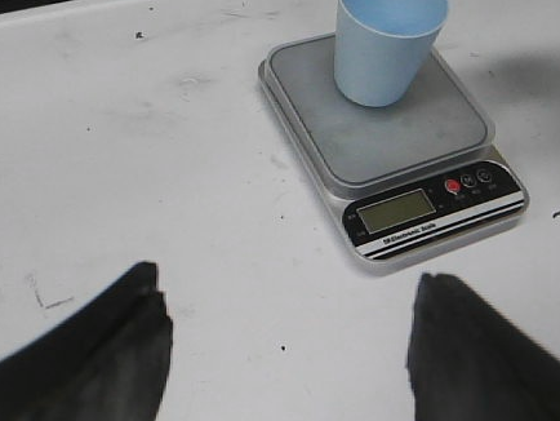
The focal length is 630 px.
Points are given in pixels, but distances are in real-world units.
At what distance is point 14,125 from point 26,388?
45.1 centimetres

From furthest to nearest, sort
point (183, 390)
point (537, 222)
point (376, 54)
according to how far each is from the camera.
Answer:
point (537, 222) > point (376, 54) > point (183, 390)

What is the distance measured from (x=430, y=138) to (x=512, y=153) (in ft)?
0.301

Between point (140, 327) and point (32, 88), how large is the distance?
45.6 cm

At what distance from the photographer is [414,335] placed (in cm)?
11.7

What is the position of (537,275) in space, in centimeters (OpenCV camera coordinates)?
(18.3, 4.6, 45.2)

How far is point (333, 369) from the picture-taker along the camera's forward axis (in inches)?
15.87

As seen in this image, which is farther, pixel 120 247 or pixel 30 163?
pixel 30 163

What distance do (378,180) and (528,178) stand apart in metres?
0.140

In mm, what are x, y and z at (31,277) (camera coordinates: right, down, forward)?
(-158, 42, 419)

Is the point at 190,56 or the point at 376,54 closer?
the point at 376,54

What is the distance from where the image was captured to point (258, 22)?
22.22 inches

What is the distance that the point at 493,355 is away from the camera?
0.085 metres

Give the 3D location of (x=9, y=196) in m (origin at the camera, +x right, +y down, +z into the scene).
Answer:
(-0.186, -0.010, 0.448)

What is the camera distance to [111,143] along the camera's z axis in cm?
47.9

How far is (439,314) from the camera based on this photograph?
0.103 meters

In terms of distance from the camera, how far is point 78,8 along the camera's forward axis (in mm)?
553

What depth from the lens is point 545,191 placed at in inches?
19.42

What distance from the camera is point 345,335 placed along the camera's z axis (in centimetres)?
41.6

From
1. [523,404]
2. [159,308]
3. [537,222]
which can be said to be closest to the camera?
[523,404]

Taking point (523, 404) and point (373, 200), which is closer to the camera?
point (523, 404)

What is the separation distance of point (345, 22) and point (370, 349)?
21.3 cm

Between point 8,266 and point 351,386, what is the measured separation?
231 mm
